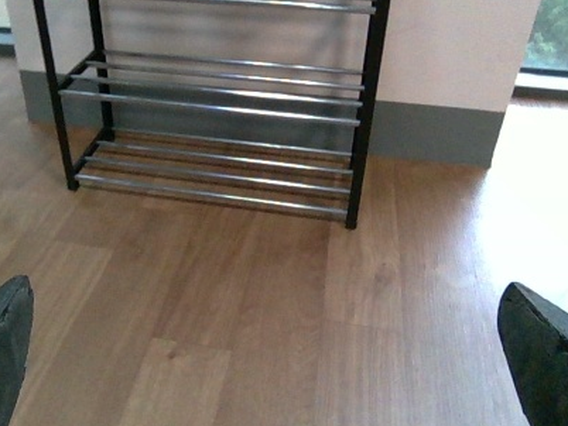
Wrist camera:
<question>Range to pixel column 368, row 281? No need to be exact. Say it as you would aloud.</question>
<answer>Eighty-three centimetres</answer>
<question>Is it the case that pixel column 519, row 370 lies farther from the camera than pixel column 252, row 422?</question>
<answer>No</answer>
<question>Estimate the distance that separates pixel column 548, row 319 and pixel column 368, row 281. No need to be exact. Say it as you would aloud.</question>
<answer>Seventy-five centimetres</answer>
